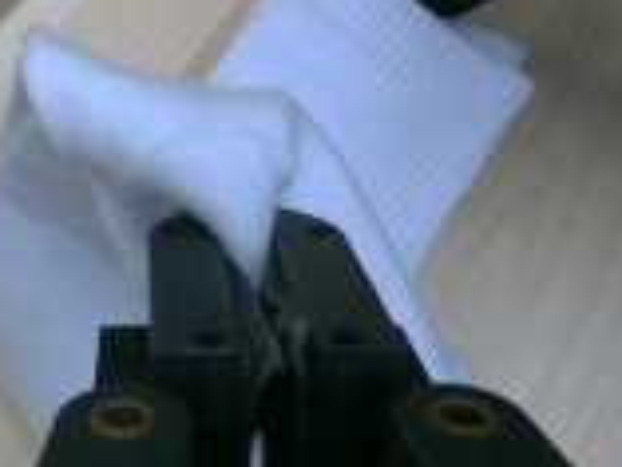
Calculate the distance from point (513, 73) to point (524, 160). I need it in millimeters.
About 26mm.
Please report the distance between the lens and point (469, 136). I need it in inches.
About 9.2in.
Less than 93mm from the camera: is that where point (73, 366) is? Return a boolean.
False
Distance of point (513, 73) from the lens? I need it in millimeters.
About 241mm.
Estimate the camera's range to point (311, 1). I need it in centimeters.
About 22.3cm.
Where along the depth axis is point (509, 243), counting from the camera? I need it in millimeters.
About 244mm.
